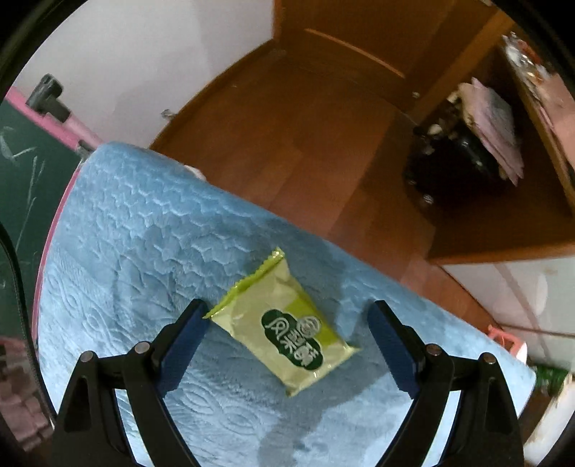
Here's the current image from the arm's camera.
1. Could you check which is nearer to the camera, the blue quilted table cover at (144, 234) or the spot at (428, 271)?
the blue quilted table cover at (144, 234)
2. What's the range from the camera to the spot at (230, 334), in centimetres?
9.8 centimetres
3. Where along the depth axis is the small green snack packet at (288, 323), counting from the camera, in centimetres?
9.3 centimetres
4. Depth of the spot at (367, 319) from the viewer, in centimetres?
10.4 centimetres
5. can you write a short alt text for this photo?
a robot gripper's two dark fingers reach over a small packet on a crinkled blue cloth.
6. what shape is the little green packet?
it's roughly rectangular with jagged edges at both ends.
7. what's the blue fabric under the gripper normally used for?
covering a surface
